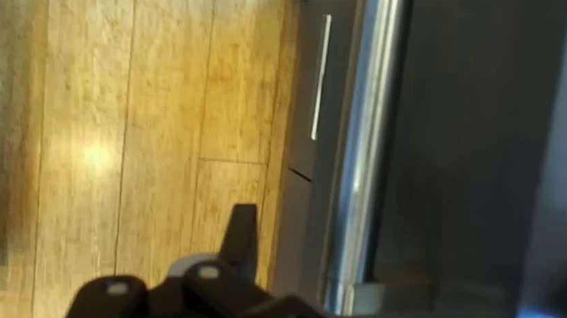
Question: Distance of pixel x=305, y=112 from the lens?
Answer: 86.4 centimeters.

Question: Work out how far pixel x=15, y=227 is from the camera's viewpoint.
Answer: 90.3 centimeters.

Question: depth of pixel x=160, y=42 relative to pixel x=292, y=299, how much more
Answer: 83.3 centimeters.

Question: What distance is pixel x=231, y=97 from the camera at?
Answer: 98.6 centimeters.

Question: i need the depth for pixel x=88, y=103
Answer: 90.8 centimeters.

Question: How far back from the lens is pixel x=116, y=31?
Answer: 90.4 centimeters.

